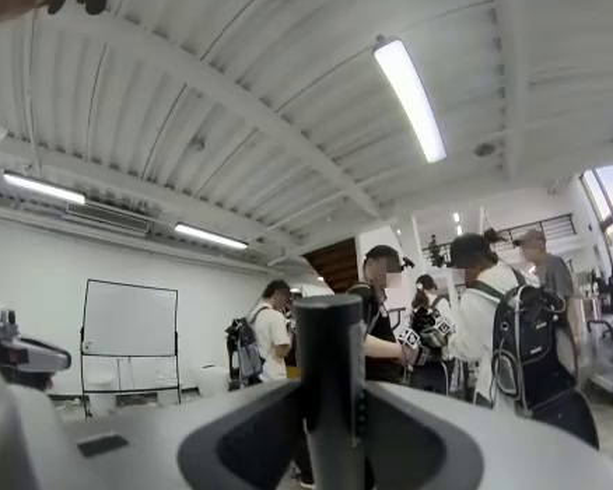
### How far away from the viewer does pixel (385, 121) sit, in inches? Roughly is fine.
70 in from the camera.

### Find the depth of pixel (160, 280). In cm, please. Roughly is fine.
It's roughly 337 cm from the lens.

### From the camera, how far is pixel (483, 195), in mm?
The camera is 2202 mm from pixel (483, 195).

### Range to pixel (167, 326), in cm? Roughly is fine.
Its depth is about 248 cm.

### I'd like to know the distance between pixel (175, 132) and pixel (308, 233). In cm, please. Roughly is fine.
Roughly 272 cm in a straight line.

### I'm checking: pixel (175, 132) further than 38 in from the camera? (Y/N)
Y

